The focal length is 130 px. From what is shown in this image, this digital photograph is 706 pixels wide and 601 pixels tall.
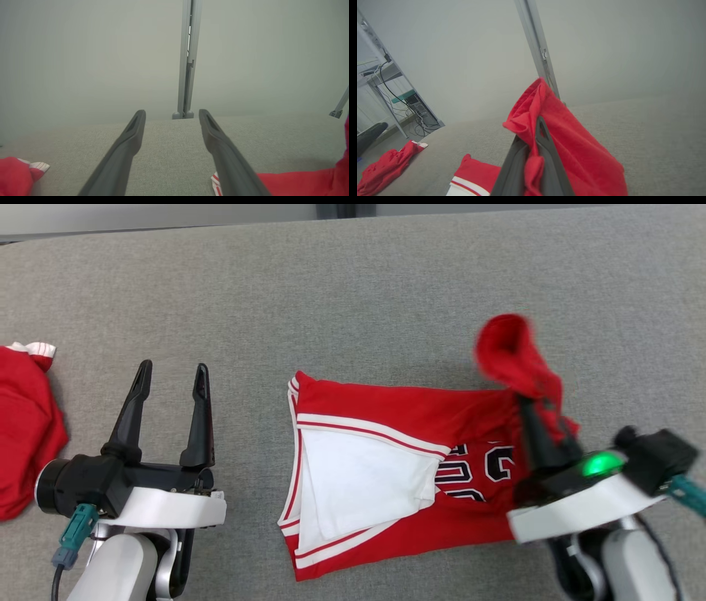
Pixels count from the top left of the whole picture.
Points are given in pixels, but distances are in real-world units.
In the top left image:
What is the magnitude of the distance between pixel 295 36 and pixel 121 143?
874mm

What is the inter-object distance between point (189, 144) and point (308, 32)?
80.8 cm

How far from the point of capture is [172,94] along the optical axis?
0.666m

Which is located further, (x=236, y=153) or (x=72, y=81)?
(x=72, y=81)

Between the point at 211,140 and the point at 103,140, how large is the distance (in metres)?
0.303

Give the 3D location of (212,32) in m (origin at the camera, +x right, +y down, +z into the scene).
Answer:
(0.166, -0.308, 0.571)

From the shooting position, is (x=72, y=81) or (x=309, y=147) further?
(x=72, y=81)

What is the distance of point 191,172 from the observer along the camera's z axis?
23.0cm

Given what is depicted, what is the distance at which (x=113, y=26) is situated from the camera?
0.504m

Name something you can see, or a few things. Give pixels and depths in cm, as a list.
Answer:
- plain pale wall [81, 54]: 52.9 cm
- metal post [187, 68]: 63.1 cm

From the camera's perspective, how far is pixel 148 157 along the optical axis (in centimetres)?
26.0

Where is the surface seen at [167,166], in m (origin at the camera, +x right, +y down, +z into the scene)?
(-0.013, 0.113, 0.242)

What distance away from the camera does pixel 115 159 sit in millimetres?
63

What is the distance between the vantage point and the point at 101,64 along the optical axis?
1.831 ft

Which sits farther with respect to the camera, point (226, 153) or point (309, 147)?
point (309, 147)

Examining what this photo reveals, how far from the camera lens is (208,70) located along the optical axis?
642 mm

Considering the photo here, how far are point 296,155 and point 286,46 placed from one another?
0.597 metres

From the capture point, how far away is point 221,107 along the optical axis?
0.745 metres
